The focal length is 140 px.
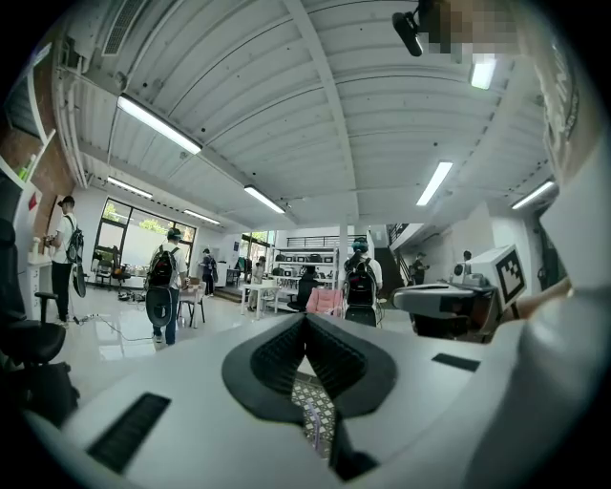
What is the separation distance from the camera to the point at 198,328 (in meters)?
2.038

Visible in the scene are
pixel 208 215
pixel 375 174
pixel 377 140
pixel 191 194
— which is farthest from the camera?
pixel 208 215

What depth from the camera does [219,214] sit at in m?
3.906

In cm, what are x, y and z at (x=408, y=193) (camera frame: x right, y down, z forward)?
(223.8, -108.6, 263.9)

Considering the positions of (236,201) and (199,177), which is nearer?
(199,177)

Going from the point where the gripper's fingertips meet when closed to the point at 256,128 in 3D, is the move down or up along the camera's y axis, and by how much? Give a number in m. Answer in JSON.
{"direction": "up", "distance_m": 1.543}

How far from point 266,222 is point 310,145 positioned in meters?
3.331

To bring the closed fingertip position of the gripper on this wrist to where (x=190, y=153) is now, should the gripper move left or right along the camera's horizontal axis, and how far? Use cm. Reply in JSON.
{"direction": "left", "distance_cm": 189.3}

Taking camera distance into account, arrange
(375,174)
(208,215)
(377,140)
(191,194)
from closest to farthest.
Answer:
1. (377,140)
2. (375,174)
3. (191,194)
4. (208,215)

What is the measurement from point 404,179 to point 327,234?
2.921 metres

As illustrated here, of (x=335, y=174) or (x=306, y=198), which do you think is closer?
(x=335, y=174)

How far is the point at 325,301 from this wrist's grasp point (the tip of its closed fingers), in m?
2.904

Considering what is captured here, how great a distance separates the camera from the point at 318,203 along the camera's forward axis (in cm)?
347.8

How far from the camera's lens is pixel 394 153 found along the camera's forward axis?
5.639 ft

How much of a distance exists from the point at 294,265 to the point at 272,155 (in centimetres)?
285.0

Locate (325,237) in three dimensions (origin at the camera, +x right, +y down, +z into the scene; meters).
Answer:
(0.662, -0.199, 4.653)

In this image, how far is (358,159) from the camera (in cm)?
197.9

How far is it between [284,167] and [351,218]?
254.5cm

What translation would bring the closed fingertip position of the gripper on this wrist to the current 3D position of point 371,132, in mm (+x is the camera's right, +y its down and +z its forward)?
(843, -1466, 1353)

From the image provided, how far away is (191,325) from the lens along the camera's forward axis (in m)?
2.013

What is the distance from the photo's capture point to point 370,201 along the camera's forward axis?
10.392ft

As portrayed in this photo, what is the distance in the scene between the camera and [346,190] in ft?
8.617

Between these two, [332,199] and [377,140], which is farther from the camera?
[332,199]

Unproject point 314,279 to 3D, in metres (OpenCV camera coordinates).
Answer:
(0.247, 0.910, 3.567)

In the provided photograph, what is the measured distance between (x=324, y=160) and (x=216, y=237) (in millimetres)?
4689

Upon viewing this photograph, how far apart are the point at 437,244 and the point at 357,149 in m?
4.464

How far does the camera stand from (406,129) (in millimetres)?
1296
